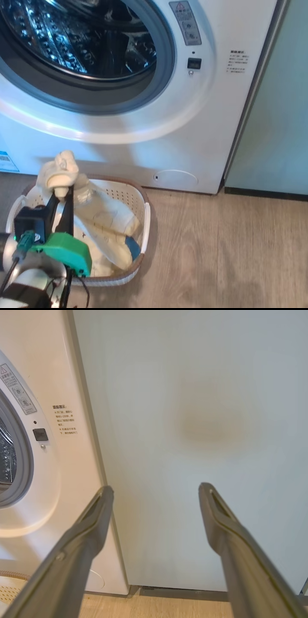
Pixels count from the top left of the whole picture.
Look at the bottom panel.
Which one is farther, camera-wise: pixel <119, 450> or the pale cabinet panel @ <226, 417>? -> It's pixel <119, 450>.
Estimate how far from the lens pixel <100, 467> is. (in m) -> 0.367 meters, roughly.
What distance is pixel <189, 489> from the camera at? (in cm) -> About 36.3 centimeters.
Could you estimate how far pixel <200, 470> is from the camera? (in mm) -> I'd say 344 millimeters.
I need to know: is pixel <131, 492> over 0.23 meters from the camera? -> Yes.
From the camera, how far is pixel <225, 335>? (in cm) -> The camera is 25.0 centimeters from pixel <225, 335>.
